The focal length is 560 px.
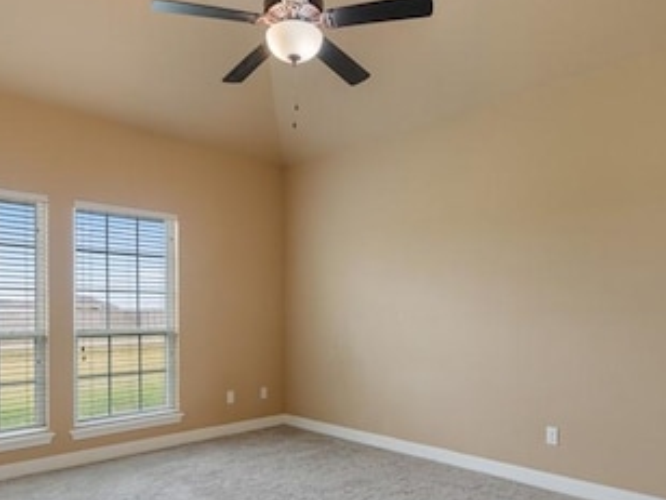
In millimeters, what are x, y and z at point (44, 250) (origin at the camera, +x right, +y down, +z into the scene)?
(-2246, 23, 4396)

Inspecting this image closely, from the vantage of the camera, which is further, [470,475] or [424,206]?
[424,206]

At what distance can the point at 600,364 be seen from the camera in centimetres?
373

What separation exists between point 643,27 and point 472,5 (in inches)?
40.7

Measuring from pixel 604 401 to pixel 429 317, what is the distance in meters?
1.54

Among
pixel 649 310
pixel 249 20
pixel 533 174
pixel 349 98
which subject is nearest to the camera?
pixel 249 20

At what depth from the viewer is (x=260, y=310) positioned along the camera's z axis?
19.3 ft

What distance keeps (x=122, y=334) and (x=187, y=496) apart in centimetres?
176

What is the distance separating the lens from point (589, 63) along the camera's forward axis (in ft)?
12.9

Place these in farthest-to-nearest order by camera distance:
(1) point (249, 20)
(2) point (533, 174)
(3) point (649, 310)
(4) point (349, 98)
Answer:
(4) point (349, 98), (2) point (533, 174), (3) point (649, 310), (1) point (249, 20)

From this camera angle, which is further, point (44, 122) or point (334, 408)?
point (334, 408)

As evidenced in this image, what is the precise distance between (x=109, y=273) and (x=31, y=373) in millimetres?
1031

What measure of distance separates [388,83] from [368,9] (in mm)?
2020

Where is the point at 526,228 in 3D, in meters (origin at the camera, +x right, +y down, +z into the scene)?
(1.42, -0.13, 4.23)

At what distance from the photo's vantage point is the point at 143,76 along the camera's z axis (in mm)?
4615

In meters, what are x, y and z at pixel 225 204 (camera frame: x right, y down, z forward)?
(-1.06, -0.41, 5.68)

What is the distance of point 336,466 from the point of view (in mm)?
4351

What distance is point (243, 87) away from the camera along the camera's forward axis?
5.09 meters

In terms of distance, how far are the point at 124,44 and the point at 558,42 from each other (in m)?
3.02

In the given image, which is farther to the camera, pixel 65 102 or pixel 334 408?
pixel 334 408

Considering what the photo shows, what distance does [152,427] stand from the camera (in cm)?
486

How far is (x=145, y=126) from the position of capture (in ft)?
16.6

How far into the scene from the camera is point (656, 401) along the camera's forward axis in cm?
346
